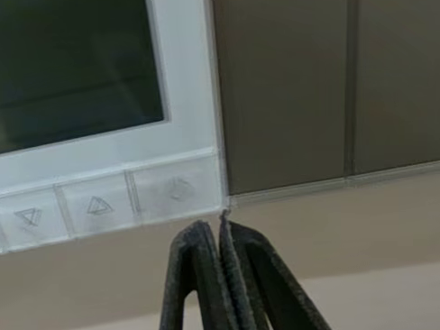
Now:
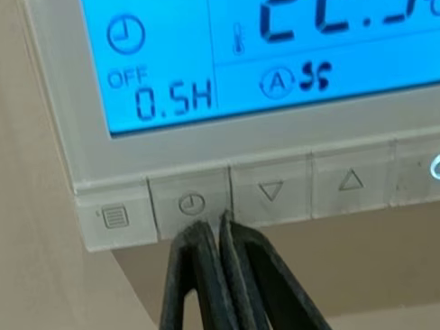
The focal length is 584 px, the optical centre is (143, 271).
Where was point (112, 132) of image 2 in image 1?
out of view
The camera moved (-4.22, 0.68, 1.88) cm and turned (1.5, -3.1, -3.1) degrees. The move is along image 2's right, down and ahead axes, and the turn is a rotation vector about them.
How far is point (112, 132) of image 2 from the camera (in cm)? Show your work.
Same point in image 1: out of view, so can't triangulate
Depth by eye ≈ 10.8 cm
